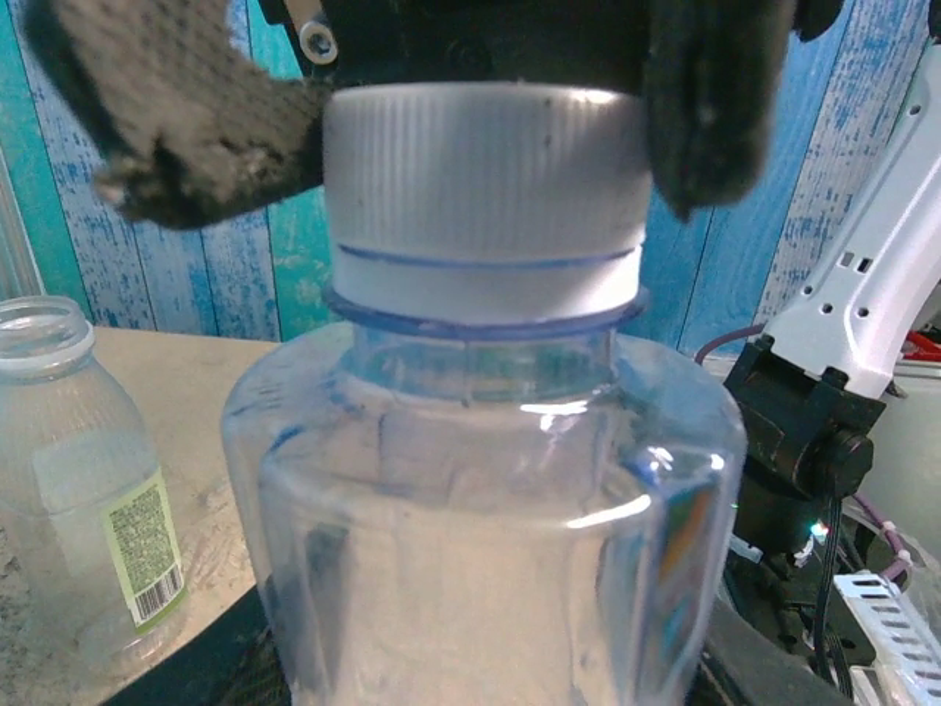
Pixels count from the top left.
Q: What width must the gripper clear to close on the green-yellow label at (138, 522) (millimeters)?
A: 31 mm
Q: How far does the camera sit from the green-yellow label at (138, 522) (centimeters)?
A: 27.0 cm
